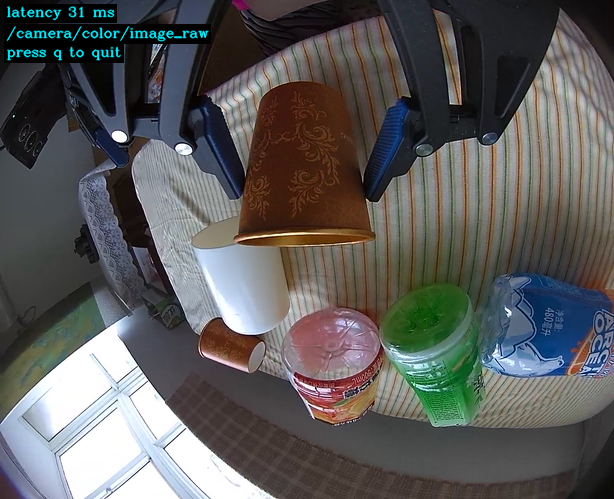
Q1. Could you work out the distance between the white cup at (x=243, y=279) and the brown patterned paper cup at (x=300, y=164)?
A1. The distance is about 109 mm.

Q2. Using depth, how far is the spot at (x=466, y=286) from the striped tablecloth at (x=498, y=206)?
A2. Roughly 61 mm in a straight line.

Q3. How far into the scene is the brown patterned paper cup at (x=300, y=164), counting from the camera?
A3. That's 92 mm.

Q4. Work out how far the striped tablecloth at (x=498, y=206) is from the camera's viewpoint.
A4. Roughly 106 mm from the viewpoint.

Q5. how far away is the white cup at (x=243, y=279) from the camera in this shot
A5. Close to 174 mm.

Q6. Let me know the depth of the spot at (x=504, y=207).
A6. Depth: 104 mm.

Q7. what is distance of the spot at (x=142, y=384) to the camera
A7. Roughly 1386 mm from the viewpoint.

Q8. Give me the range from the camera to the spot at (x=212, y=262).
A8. It's 165 mm away.

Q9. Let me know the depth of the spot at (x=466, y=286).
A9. It's roughly 139 mm from the lens.

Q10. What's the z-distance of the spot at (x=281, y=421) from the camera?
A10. 377 mm from the camera.

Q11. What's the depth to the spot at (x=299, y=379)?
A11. Roughly 154 mm from the viewpoint.

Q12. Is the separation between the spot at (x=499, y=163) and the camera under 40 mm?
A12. no

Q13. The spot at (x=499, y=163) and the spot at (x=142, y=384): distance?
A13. About 2237 mm.

